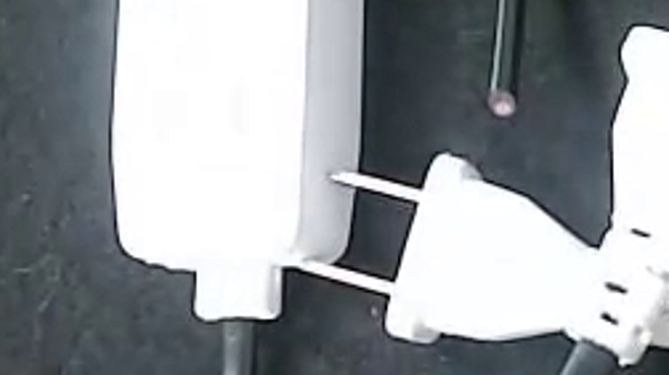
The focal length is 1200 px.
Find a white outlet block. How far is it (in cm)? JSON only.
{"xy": [242, 86], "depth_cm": 15.9}
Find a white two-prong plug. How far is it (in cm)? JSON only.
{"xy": [500, 253], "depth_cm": 14.4}
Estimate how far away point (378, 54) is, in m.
0.176
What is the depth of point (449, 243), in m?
0.146
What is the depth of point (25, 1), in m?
0.200
